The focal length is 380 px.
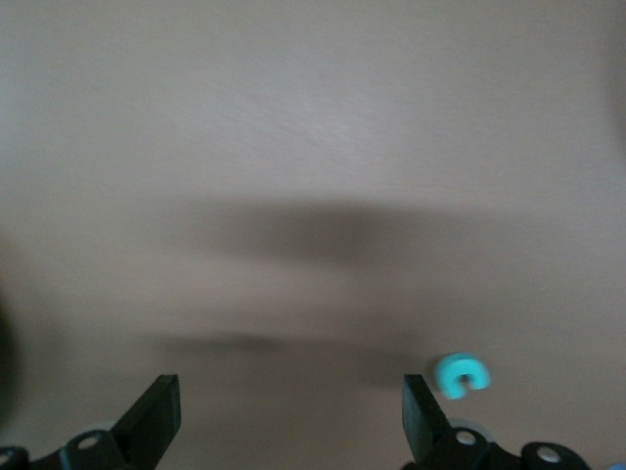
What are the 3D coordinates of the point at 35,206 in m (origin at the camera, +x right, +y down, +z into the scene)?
(-0.151, -0.018, 0.202)

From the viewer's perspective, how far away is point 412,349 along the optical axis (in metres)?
0.213

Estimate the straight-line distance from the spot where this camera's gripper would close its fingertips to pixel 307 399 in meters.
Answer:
0.063

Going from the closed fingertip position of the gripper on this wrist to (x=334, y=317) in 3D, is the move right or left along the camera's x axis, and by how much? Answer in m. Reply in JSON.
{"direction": "right", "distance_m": 0.020}

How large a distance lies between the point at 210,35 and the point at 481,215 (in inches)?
6.52

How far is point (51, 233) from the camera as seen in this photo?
20.4 cm

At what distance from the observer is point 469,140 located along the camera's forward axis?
0.193 m

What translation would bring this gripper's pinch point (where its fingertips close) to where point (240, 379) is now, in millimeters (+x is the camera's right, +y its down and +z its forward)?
(-33, 18, 53)

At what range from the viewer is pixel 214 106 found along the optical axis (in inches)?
7.55

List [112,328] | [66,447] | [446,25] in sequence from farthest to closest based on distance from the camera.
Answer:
1. [112,328]
2. [446,25]
3. [66,447]

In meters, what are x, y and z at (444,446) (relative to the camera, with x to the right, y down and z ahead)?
(0.034, 0.056, 0.101)

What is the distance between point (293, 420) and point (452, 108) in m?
0.193

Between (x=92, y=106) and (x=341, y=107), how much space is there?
5.03 inches

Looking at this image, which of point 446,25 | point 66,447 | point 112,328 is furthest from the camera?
point 112,328

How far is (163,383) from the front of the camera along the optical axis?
0.139 m

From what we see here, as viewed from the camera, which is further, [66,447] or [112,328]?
[112,328]

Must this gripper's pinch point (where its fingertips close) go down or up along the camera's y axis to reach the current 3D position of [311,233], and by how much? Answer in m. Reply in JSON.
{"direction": "up", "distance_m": 0.065}

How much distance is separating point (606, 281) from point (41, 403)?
329mm

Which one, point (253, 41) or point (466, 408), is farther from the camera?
point (466, 408)

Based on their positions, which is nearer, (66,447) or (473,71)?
(66,447)

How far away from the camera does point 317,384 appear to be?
21.7 centimetres

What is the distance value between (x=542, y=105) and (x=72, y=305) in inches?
10.73

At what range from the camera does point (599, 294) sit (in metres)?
0.205

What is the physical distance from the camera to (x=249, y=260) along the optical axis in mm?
205

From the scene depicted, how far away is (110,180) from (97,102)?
4.0 centimetres

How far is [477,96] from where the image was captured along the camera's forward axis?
18.9cm

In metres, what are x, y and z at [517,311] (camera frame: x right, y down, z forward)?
(0.111, 0.040, 0.208)
